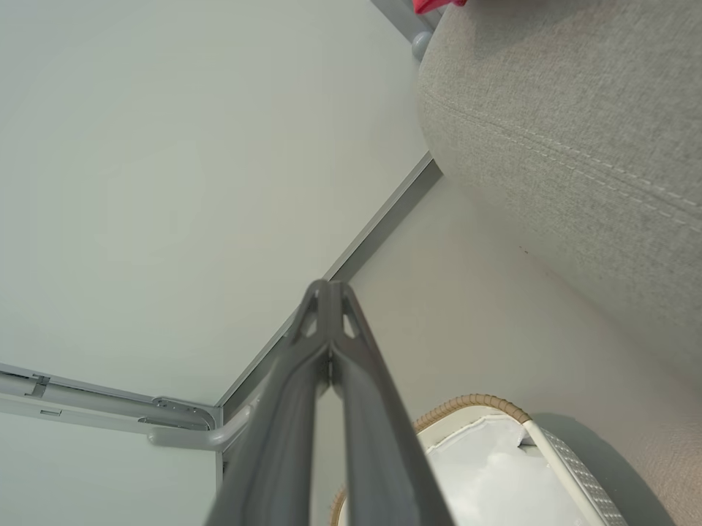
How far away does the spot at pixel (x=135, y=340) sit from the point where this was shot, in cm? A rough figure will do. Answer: Roughly 73cm.
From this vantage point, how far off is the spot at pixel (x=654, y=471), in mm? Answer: I'd estimate 324mm.
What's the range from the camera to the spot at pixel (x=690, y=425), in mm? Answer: That's 320mm.
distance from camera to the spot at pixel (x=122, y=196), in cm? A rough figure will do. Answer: Roughly 56cm.
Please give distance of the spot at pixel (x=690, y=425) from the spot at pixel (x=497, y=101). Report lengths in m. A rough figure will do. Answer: About 0.32m.
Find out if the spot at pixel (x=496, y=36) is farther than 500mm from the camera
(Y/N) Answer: N
